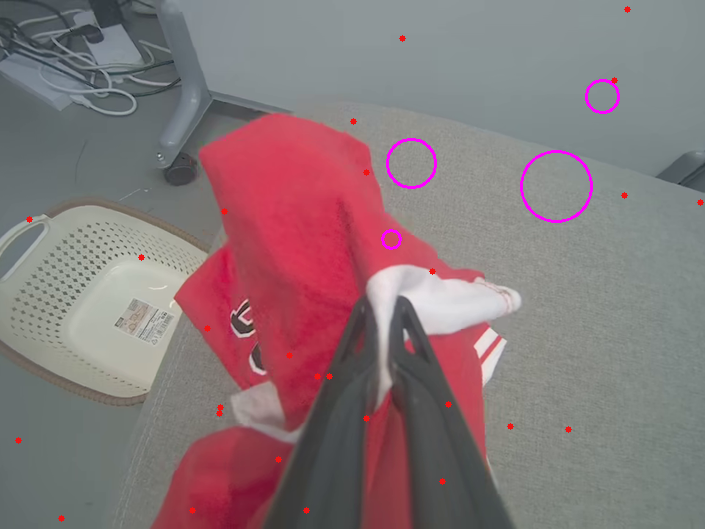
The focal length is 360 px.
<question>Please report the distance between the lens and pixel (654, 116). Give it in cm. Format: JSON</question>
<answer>{"result_cm": 53.2}</answer>
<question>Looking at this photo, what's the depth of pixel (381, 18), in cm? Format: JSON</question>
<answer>{"result_cm": 52.5}</answer>
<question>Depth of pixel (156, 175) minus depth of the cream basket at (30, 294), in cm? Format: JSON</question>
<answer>{"result_cm": 20.1}</answer>
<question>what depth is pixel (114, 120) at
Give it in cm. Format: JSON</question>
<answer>{"result_cm": 79.1}</answer>
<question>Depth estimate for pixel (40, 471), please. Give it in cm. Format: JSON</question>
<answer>{"result_cm": 50.1}</answer>
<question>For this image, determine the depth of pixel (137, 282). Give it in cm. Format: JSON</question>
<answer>{"result_cm": 58.9}</answer>
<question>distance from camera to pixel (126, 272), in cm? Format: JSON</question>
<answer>{"result_cm": 59.1}</answer>
